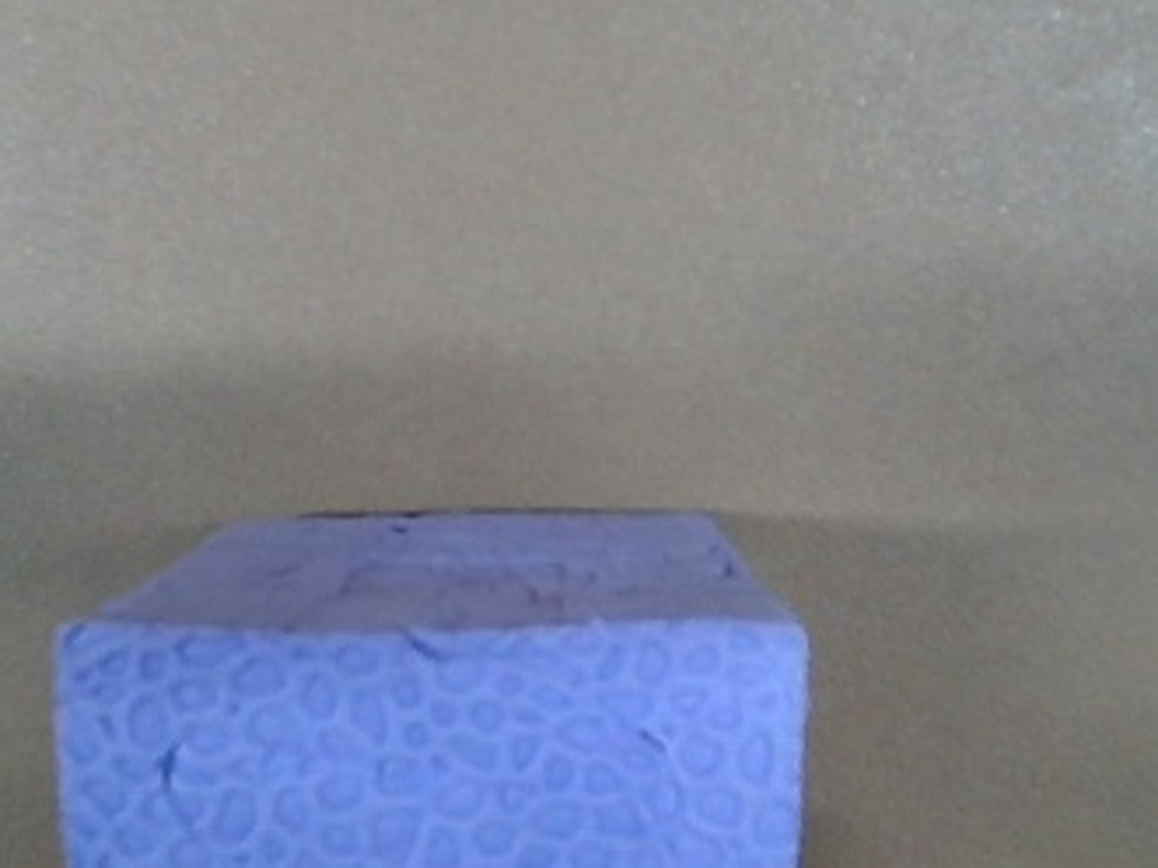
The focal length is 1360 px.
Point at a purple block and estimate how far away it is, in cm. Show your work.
Pixel: (435, 771)
Edges: (61, 775), (799, 775)
Size in pixels = 799 − 61 = 738 px
Actual size ≈ 5.8 cm
Depth = focal length × actual size / size in pixels = 1360 × 5.8 / 738 = 10.7 cm
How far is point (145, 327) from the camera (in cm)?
17.4
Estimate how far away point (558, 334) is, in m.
0.171
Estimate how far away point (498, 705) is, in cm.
10.6
